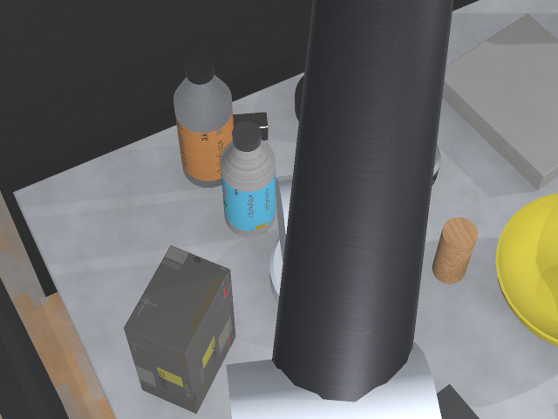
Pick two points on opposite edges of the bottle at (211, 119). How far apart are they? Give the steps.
Physical size: about 6.2 cm
Endpoints: (176, 123), (232, 118)
Apparent size = sqrt((232 - 176)^2 + (123 - 118)^2) = 56 px
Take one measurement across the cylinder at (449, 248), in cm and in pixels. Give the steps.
Physical size: about 3.6 cm
Endpoints: (438, 245), (470, 255)
Apparent size = sqrt((470 - 438)^2 + (255 - 245)^2) = 34 px
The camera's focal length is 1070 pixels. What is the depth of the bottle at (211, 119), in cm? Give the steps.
Depth = focal length * physical size / apparent size = 1070 * 6.2 / 56 = 118.5 cm
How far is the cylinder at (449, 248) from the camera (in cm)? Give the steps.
Depth = focal length * physical size / apparent size = 1070 * 3.6 / 34 = 113.3 cm
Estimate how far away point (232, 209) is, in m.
1.191
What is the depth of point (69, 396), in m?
1.831
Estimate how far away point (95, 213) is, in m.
1.250
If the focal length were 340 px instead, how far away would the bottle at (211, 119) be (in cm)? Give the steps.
Depth = focal length * physical size / apparent size = 340 * 6.2 / 56 = 37.6 cm
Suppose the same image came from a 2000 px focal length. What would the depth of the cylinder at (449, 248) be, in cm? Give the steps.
Depth = focal length * physical size / apparent size = 2000 * 3.6 / 34 = 211.8 cm
